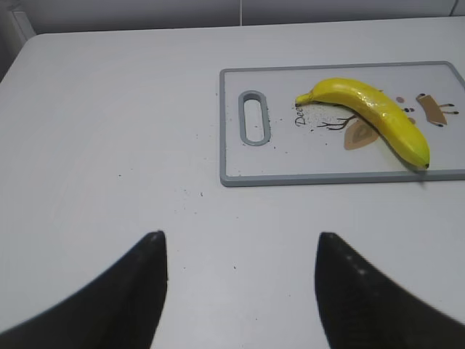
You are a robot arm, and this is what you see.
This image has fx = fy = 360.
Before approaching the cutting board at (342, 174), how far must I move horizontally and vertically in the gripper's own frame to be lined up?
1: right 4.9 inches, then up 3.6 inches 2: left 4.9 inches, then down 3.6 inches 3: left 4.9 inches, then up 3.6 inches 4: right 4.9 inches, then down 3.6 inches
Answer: 4
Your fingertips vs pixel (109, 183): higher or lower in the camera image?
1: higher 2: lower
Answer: 2
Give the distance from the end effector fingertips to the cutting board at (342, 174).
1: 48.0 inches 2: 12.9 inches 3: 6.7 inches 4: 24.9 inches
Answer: 2
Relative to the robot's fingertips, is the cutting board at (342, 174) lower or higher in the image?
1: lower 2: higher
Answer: 2
